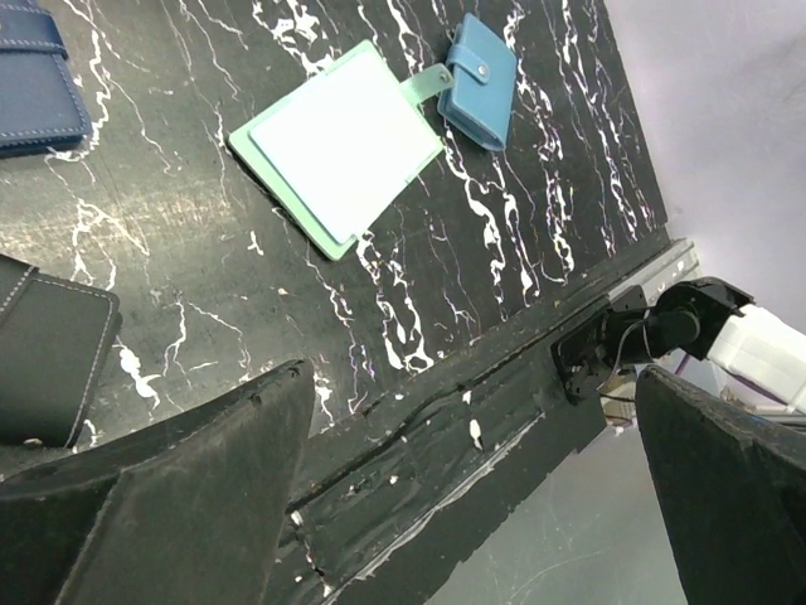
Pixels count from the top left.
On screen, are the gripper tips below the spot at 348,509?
No.
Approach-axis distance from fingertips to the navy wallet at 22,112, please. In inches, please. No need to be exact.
Close to 6 in.
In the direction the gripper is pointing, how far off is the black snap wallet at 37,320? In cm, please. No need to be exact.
The black snap wallet at 37,320: 7 cm.
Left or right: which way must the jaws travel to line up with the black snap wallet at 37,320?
That's left.
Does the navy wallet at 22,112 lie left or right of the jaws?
Left for the navy wallet at 22,112.
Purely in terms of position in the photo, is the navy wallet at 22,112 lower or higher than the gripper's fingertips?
The navy wallet at 22,112 is higher in the photo.
